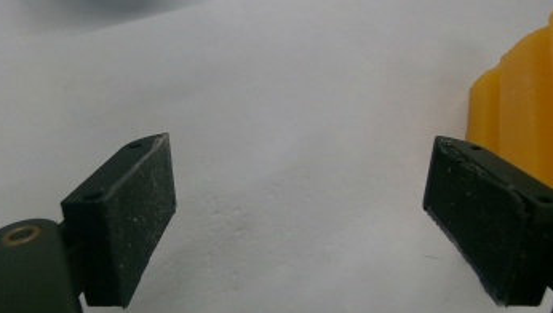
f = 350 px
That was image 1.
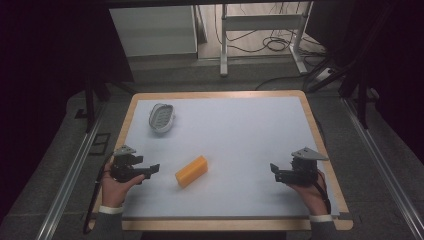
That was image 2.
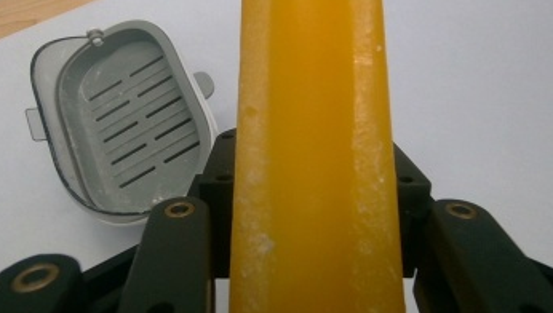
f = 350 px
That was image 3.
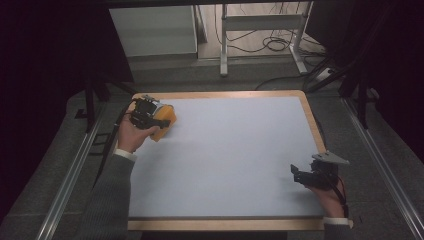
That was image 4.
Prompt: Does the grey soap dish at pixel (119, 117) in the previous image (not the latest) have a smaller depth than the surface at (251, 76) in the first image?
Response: No.

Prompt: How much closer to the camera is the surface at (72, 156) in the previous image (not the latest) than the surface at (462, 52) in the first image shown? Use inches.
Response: 1.3

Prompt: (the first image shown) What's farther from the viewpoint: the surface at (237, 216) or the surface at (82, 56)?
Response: surface at (82, 56)

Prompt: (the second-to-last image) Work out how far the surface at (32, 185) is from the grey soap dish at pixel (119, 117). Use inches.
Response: 3.1

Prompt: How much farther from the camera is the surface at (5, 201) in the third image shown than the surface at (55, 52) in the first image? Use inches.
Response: 2.1

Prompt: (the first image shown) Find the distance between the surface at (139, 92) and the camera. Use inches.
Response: 6.6

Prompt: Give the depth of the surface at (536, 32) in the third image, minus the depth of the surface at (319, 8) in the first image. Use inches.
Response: 2.5

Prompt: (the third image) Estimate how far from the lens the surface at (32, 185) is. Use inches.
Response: 9.0

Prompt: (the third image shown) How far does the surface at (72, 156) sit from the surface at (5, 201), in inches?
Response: 2.8

